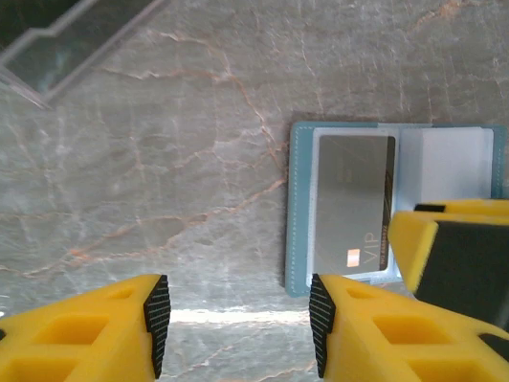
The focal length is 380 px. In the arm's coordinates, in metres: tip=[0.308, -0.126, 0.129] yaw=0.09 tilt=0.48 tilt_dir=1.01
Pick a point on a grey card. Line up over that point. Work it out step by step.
Grey card: at (355, 164)
Where the gripper would land: (176, 202)
Error right in the picture ~ 0.105 m
Error up in the picture ~ 0.017 m
Picture right, in the arm's axes = (cos(yaw), sin(yaw)) = (cos(0.09), sin(0.09)) = (0.996, 0.090)
Picture up, in the arm's axes = (-sin(yaw), cos(yaw)) = (-0.090, 0.996)
Move = error right * picture right + error up * picture up = 0.105 * (0.996, 0.090) + 0.017 * (-0.090, 0.996) = (0.103, 0.026) m
Target = tip + move = (0.308, -0.126) + (0.103, 0.026) = (0.411, -0.100) m
Length of the move = sqrt(0.103**2 + 0.026**2) = 0.106 m
Lined up before moving (within 0.02 m)? 0.106 >= 0.02, so no
